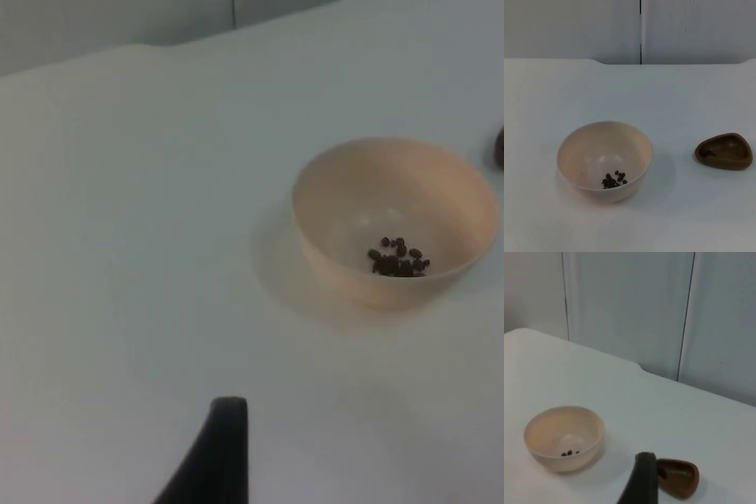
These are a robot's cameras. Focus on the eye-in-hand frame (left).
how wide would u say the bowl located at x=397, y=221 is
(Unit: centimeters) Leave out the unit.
14.1

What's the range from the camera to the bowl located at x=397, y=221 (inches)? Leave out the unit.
21.0

